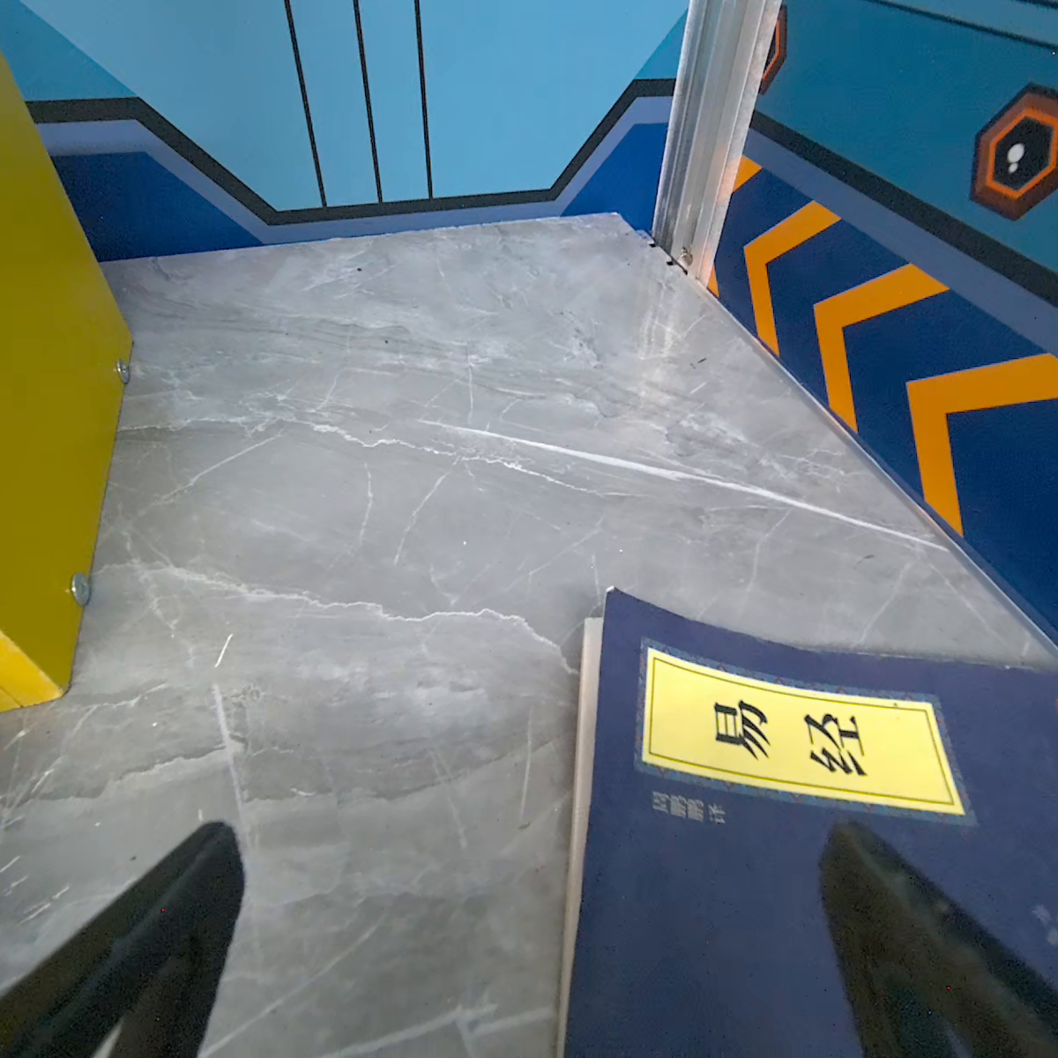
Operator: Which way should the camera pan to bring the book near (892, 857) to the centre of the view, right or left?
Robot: right
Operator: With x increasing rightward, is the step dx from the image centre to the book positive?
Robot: yes
